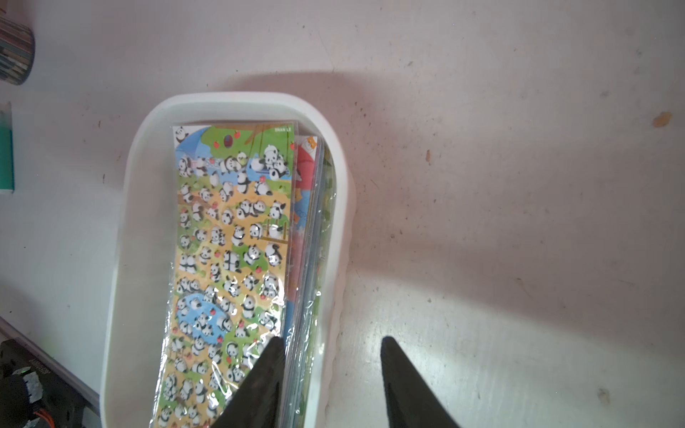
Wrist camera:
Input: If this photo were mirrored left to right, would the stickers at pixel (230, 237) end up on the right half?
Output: yes
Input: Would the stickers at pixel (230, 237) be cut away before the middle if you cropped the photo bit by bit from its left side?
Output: yes
